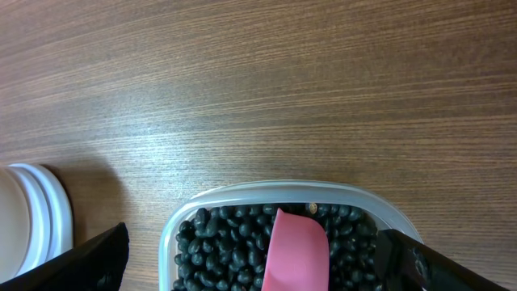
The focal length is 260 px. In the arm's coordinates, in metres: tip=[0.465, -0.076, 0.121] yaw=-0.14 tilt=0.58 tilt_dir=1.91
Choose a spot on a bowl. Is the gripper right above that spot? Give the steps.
Bowl: at (284, 191)
Where the gripper would land: (289, 211)
Error right in the image ≈ -0.002 m
Error up in the image ≈ 0.013 m
Image right, in the arm's axes = (cos(yaw), sin(yaw)) = (cos(-0.14), sin(-0.14)) = (0.990, -0.140)
Image up, in the arm's axes = (-sin(yaw), cos(yaw)) = (0.140, 0.990)
Move = error right × image right + error up × image up = -0.002 × (0.990, -0.140) + 0.013 × (0.140, 0.990) = (0.000, 0.013) m
Target = tip + move = (0.465, -0.076) + (0.000, 0.013) = (0.465, -0.063) m
Distance to move = √(0.000² + 0.013²) = 0.013 m
Lined up (within 0.02 m)? 0.013 < 0.02, so yes
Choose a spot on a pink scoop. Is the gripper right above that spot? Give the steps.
Pink scoop: at (296, 265)
Where the gripper would land: (289, 211)
Error right in the image ≈ 0.007 m
Error up in the image ≈ -0.025 m
Image right, in the arm's axes = (cos(yaw), sin(yaw)) = (cos(-0.14), sin(-0.14)) = (0.990, -0.140)
Image up, in the arm's axes = (-sin(yaw), cos(yaw)) = (0.140, 0.990)
Move = error right × image right + error up × image up = 0.007 × (0.990, -0.140) + (-0.025) × (0.140, 0.990) = (0.003, -0.026) m
Target = tip + move = (0.465, -0.076) + (0.003, -0.026) = (0.468, -0.102) m
Distance to move = √(0.003² + (-0.026)²) = 0.026 m
Lined up (within 0.02 m)? 0.026 ≥ 0.02, so no
